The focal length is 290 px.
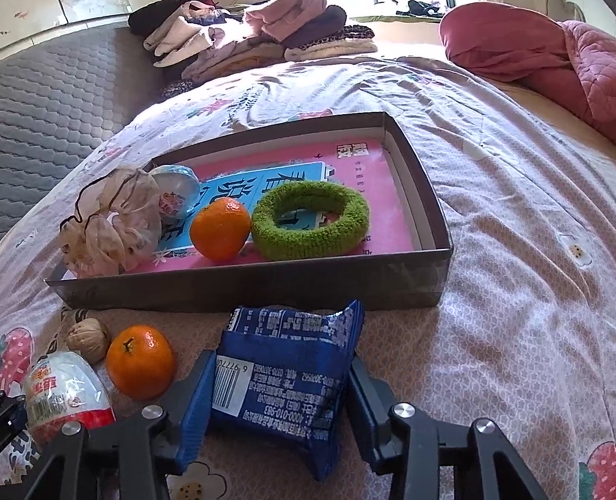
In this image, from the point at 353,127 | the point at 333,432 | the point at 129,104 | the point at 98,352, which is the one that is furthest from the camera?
the point at 129,104

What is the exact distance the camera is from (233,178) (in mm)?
279

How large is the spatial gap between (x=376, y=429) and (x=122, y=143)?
0.76 m

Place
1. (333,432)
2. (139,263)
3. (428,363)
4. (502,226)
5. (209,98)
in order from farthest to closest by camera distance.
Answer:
(209,98)
(139,263)
(502,226)
(428,363)
(333,432)

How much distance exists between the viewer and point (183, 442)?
0.06 meters

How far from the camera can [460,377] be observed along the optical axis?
0.10m

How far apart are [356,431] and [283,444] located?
0.03m

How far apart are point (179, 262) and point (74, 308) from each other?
11.7cm

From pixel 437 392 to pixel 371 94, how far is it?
46.0 cm

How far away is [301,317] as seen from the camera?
102 mm

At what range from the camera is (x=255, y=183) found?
258 mm

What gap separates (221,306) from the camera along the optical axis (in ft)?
0.49

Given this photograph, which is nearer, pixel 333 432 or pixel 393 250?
pixel 333 432

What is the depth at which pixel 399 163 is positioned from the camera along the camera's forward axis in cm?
22.7

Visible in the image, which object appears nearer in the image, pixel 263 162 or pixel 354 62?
pixel 263 162

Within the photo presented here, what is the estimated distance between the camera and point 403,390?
106 millimetres

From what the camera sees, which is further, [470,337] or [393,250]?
[393,250]

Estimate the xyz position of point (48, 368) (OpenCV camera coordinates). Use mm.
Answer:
(-123, 53, 85)

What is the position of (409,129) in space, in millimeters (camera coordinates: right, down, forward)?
(121, -144, 304)

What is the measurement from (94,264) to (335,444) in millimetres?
196

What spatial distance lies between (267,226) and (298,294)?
5.2 centimetres

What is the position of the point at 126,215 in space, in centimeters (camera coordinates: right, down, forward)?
(-13.3, -3.0, 18.0)

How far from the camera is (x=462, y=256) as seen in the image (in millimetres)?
153
